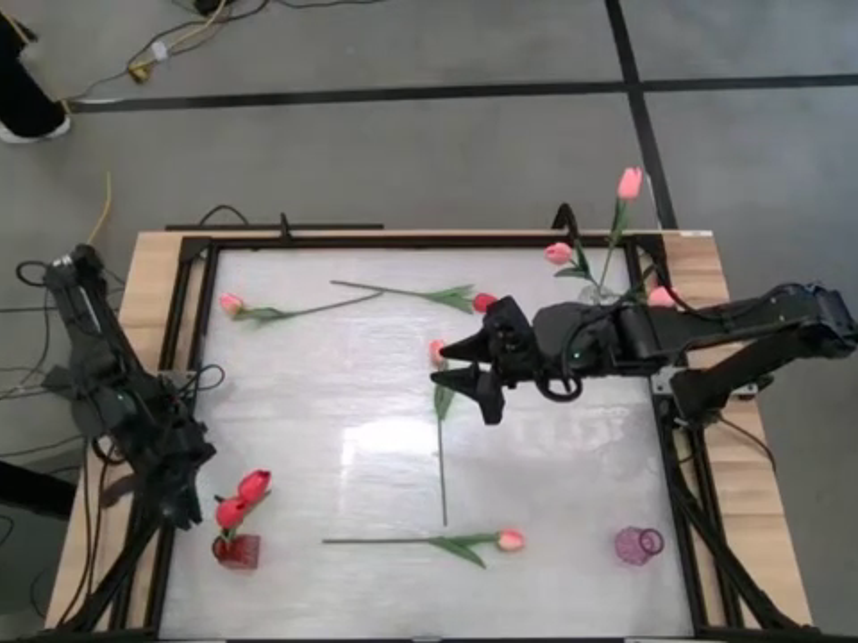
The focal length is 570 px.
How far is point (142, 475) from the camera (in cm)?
72.0
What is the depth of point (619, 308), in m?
0.655
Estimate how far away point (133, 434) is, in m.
0.769
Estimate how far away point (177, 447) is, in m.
0.752
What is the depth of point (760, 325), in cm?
63.4
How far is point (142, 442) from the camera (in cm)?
76.9
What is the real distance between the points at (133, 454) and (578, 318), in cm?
60.4
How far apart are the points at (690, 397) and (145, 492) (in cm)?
80.2
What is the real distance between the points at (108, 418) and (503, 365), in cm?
49.0
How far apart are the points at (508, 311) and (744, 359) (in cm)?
39.1
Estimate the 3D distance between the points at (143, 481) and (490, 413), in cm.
44.5
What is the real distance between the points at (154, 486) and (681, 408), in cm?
78.6
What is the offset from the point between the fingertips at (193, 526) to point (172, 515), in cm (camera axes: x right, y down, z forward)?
-2.2, -2.1, -1.7
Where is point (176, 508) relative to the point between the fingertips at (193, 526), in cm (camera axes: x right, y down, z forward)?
-1.6, -3.1, -2.1
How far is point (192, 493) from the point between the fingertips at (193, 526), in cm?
4.3
